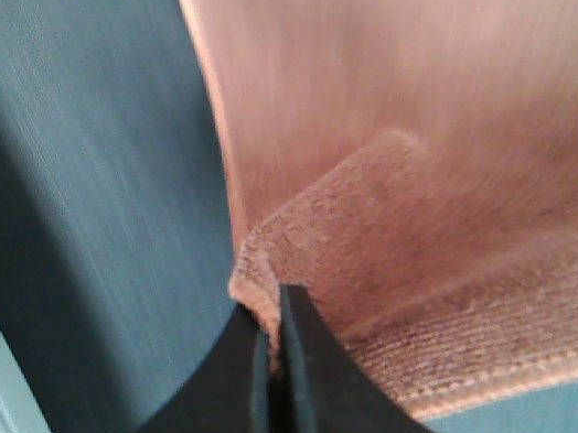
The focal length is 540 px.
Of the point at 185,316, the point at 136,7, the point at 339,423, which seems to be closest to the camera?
the point at 339,423

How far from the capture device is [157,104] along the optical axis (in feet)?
0.744

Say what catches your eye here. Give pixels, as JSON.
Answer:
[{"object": "towel", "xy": [415, 162]}]

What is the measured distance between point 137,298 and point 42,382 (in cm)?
6.0

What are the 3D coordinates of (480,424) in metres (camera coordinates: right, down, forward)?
(0.090, 0.098, 0.268)

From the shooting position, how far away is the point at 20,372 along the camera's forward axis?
0.250 metres

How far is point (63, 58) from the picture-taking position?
0.221m

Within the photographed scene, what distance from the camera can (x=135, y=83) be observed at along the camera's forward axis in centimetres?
22.4

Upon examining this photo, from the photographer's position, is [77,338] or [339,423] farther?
[77,338]

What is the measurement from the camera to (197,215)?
0.239 m

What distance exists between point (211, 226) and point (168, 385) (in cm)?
7.8

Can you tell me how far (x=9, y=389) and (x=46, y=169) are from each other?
9.9 cm

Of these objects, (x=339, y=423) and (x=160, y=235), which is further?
(x=160, y=235)

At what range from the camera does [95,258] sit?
0.790 feet

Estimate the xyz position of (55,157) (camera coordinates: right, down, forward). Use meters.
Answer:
(-0.100, -0.025, 0.230)

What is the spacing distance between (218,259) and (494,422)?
15.1 centimetres

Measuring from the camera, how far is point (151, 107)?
0.227 m

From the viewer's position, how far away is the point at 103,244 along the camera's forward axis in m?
0.240
